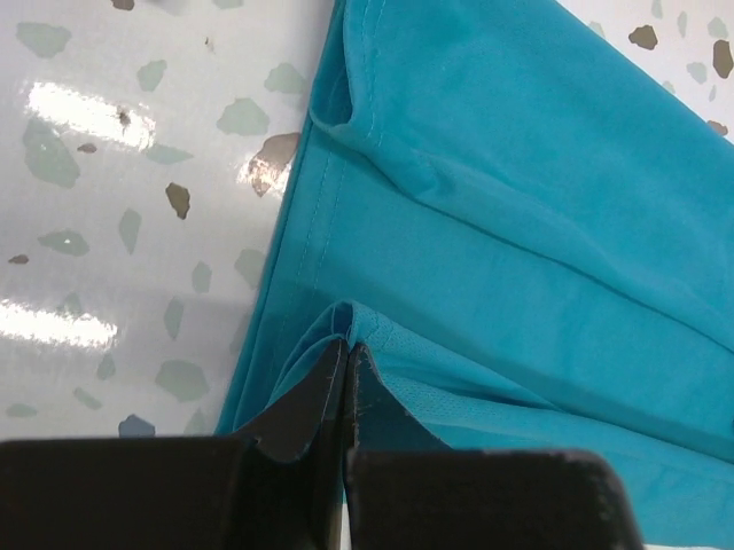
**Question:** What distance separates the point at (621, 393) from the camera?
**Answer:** 0.259 metres.

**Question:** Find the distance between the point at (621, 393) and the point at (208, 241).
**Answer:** 0.240 metres.

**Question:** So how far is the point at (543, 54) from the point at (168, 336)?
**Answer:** 0.196 metres.

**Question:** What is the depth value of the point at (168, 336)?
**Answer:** 0.163 metres.

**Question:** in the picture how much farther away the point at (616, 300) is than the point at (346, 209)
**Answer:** 0.067 metres.

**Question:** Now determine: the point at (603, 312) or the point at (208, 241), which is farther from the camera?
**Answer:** The point at (603, 312).

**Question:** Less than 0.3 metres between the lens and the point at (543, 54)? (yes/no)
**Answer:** Yes.

